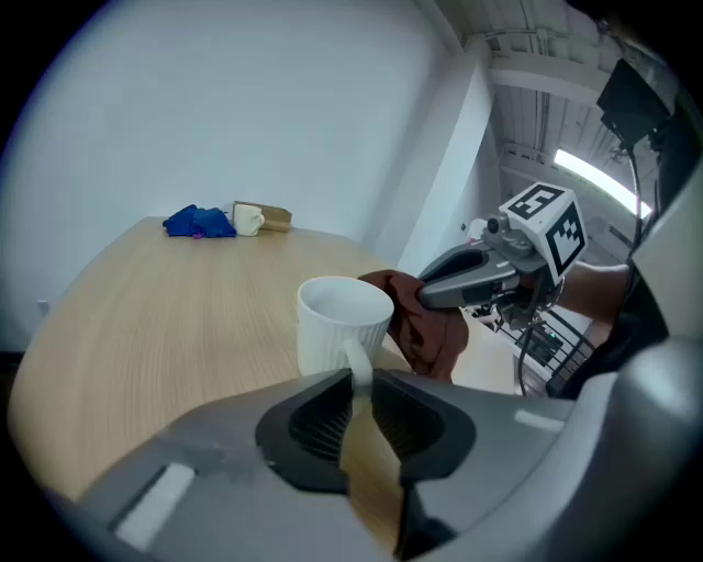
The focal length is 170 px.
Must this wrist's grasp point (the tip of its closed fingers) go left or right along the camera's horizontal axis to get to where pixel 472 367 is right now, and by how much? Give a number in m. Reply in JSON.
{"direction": "right", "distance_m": 0.234}

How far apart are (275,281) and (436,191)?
98.6cm

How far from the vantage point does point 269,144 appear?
19.74 inches

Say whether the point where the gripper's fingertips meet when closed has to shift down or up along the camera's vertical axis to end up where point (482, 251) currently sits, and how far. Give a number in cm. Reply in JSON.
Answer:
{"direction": "up", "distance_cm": 8.9}

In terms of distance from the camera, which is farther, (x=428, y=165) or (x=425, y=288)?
(x=428, y=165)

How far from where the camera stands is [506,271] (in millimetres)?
119

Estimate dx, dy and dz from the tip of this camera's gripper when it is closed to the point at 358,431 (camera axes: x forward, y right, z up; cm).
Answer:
(1.7, -0.4, -9.0)

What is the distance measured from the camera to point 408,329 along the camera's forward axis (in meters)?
0.16

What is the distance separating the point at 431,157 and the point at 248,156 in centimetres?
93.7

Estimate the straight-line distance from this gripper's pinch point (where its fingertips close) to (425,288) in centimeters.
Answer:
10.0

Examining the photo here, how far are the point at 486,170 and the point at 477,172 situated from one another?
0.25m

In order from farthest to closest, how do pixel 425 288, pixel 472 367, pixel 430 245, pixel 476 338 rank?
pixel 430 245 > pixel 476 338 > pixel 472 367 > pixel 425 288

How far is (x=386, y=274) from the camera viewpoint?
180mm

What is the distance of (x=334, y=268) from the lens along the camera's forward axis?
476mm

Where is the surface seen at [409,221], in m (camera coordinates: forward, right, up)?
(0.932, 0.329, 0.373)

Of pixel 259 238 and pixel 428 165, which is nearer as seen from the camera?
pixel 259 238

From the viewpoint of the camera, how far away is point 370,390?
10.1cm

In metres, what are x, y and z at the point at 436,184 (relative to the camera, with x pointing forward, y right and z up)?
(0.811, 0.472, 0.565)

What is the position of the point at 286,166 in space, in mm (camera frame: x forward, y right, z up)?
(591, -291, 500)

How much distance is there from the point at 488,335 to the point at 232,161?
108.7 cm

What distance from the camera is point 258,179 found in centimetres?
55.8

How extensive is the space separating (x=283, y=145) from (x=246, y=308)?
0.69 metres

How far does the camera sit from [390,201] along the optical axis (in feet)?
3.29

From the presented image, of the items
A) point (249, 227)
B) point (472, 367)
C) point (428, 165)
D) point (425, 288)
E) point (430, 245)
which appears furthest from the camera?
point (430, 245)

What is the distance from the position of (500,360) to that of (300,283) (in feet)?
1.75

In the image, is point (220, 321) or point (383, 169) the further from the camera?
point (383, 169)

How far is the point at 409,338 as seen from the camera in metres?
0.16
